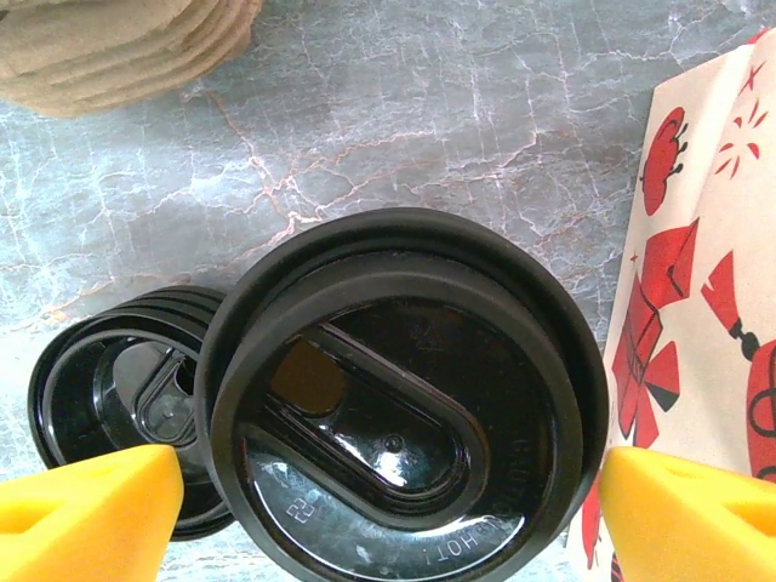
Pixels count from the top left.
**Where do I need to move, side to side and up and down, to be pointing at the coffee cup at (400,387) in metres?**
0.002 m to the right, then 0.017 m up.

